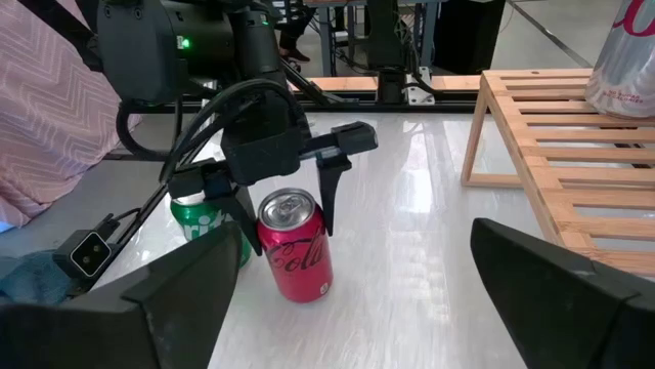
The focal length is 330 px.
how far do the fingers have to go forward to get to the green can located at (199,216)
Use millimetres. Answer in JSON.
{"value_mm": 207}
how far left-right is the green can located at (199,216) relative to the hand
Use millimetres. Answer in JSON. Count right as positive.
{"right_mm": -141}
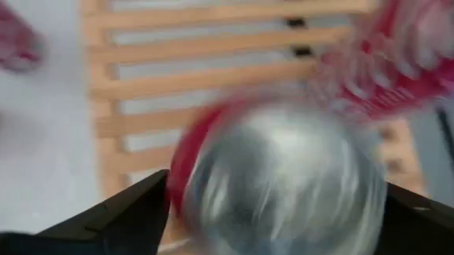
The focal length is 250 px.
how far do the fingers have to go forward to get to the red Coca-Cola can located at (408,59)
Use millimetres. Answer in JSON.
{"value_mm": 20}
how far left-right is the red Coca-Cola can located at (408,59) relative to the hand
Use millimetres. Answer in JSON. Positive means right.
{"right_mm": 67}
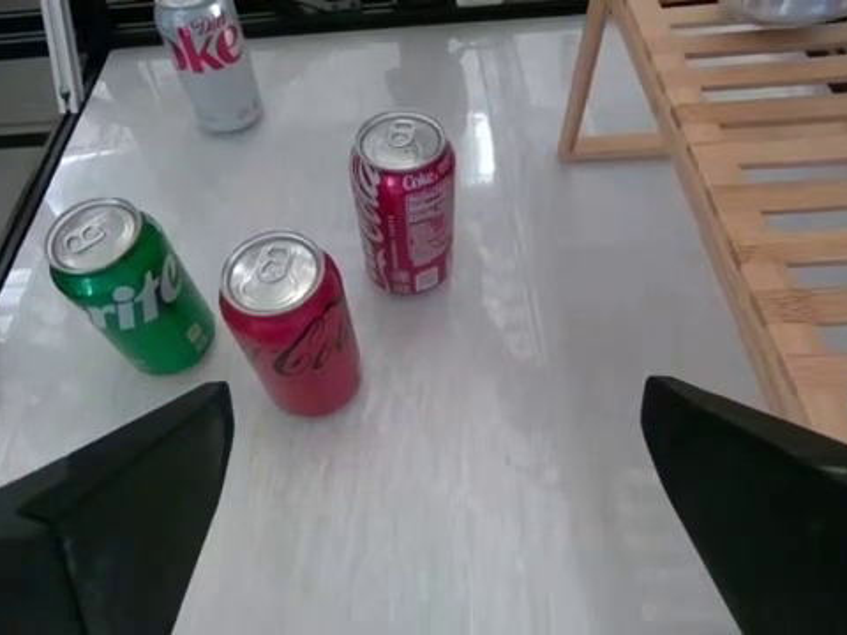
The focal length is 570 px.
how far do the fingers have to go forward to get to the red Coca-Cola can located at (284,307)
Use millimetres. Answer in JSON.
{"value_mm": 169}
how far left-right is the green can located at (119,274) relative to the hand
Use millimetres. Answer in JSON. Count right as positive.
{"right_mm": -156}
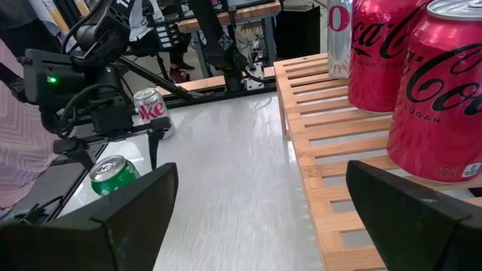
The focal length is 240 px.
how far do the fingers have to go forward to get to the green can located at (114,172)
Use millimetres. Answer in JSON.
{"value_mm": 234}
how far left-right is the red cola can located at (434,147) relative to the hand
Use millimetres. Answer in JSON. Positive means right.
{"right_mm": 125}
